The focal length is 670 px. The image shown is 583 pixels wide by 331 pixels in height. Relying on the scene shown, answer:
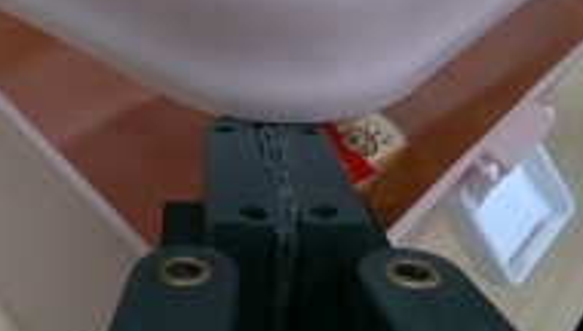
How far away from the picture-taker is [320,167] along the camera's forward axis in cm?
9.3

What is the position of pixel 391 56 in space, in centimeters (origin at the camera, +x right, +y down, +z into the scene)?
(1.6, -1.8, 11.4)

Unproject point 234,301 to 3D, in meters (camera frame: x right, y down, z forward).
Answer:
(-0.006, 0.014, 0.068)

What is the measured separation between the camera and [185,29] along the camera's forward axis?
0.318 ft

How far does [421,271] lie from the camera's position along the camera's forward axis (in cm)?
7.7

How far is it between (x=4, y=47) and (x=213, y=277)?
19.7 centimetres

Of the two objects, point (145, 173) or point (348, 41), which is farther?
point (145, 173)

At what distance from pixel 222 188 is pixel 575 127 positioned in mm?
379

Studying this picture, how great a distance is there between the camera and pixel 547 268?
339 mm

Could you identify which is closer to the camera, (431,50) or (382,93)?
(382,93)

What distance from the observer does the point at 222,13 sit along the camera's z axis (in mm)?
93

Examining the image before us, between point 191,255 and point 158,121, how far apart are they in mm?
259

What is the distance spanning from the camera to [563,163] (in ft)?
1.298

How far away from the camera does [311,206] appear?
8.4cm

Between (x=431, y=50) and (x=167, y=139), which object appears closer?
(x=431, y=50)

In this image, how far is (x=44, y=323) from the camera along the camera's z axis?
0.213m

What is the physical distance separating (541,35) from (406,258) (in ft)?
0.756

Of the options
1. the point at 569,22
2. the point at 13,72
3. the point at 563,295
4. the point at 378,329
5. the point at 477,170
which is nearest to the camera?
the point at 378,329

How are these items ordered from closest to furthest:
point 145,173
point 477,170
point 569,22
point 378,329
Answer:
point 378,329 < point 477,170 < point 569,22 < point 145,173

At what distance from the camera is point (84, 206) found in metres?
0.134

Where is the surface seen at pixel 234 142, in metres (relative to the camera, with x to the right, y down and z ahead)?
(-0.009, -0.003, 0.097)

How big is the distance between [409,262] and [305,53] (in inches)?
1.35

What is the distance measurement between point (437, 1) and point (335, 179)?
55 millimetres
